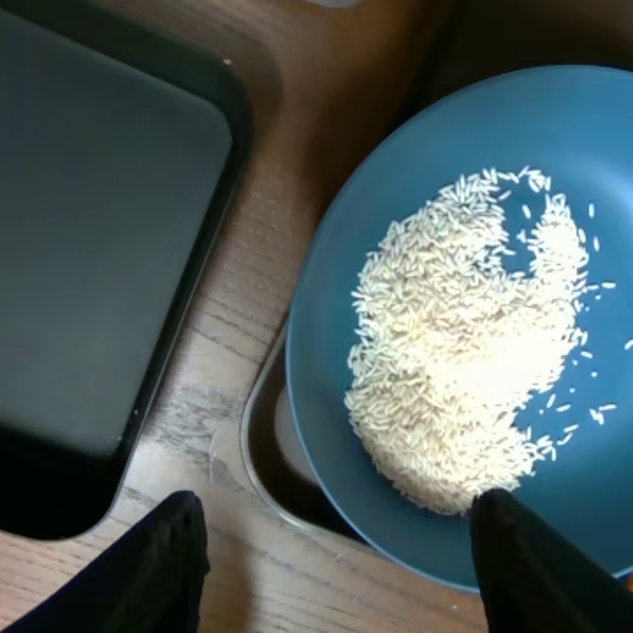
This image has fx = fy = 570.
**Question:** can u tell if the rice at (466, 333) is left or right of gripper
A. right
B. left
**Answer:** A

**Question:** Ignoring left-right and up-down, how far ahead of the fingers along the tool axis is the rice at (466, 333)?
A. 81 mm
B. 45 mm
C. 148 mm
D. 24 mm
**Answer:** C

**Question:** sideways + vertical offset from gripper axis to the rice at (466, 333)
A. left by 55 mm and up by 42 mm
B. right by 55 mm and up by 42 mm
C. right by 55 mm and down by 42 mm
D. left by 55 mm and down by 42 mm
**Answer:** C

